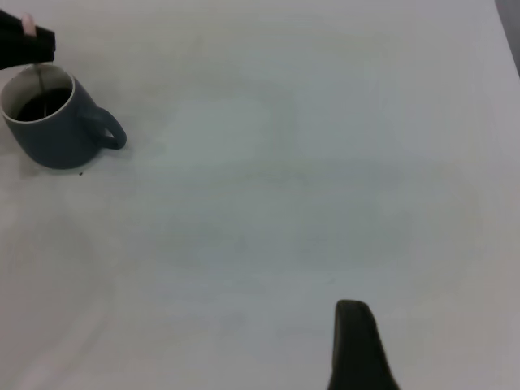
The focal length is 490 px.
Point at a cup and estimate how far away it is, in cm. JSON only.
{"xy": [63, 140], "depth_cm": 51.5}
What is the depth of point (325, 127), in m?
0.57
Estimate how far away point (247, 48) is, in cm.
64.0
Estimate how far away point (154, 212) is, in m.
0.53
